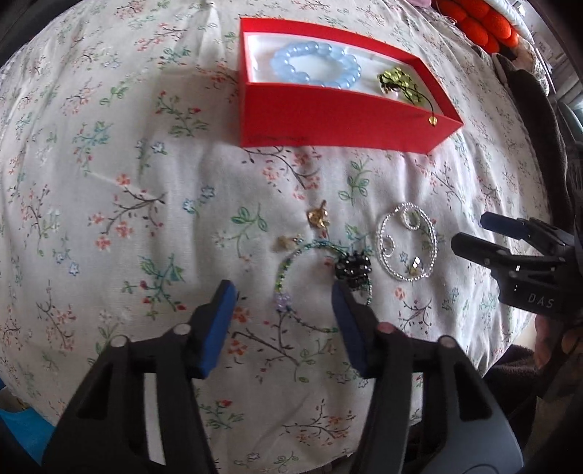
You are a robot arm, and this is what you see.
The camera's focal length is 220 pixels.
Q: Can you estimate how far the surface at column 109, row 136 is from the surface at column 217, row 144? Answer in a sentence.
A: The distance is about 3.5 in.
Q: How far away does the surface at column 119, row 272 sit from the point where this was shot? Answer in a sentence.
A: Its depth is about 4.3 in.
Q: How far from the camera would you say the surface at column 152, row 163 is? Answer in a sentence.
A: I'd say 4.9 in.
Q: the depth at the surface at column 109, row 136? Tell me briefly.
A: Looks like 4.8 in.
